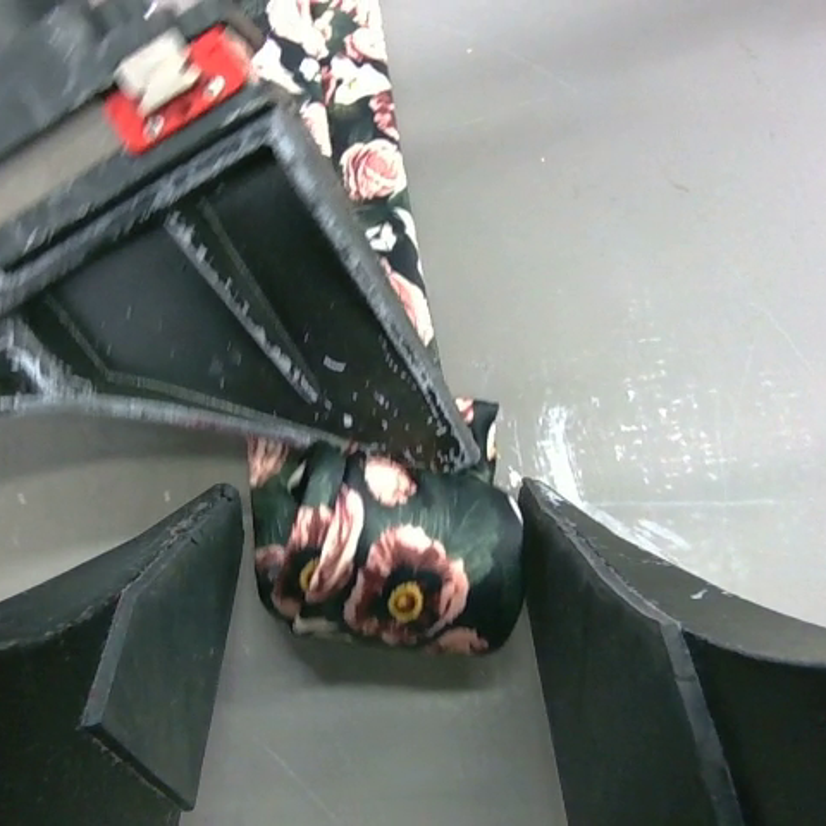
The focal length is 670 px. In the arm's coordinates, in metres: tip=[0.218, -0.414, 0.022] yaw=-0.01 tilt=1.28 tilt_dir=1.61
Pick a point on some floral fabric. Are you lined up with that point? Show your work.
Floral fabric: at (376, 551)
Spot straight below the gripper: (376, 500)
Offset right in the picture: about 0.002 m
Offset up in the picture: about -0.015 m
Picture right, in the arm's axes = (cos(yaw), sin(yaw)) = (cos(-0.01), sin(-0.01)) = (1.000, -0.010)
Picture up, in the arm's axes = (-sin(yaw), cos(yaw)) = (0.010, 1.000)
Move = offset right * picture right + offset up * picture up = 0.002 * (1.000, -0.010) + (-0.015) * (0.010, 1.000) = (0.002, -0.015) m
Goal = tip + move = (0.218, -0.414) + (0.002, -0.015) = (0.220, -0.429) m
Length of the move = sqrt(0.002^2 + (-0.015)^2) = 0.015 m
Lined up (within 0.02 m)? 0.015 < 0.02, so yes
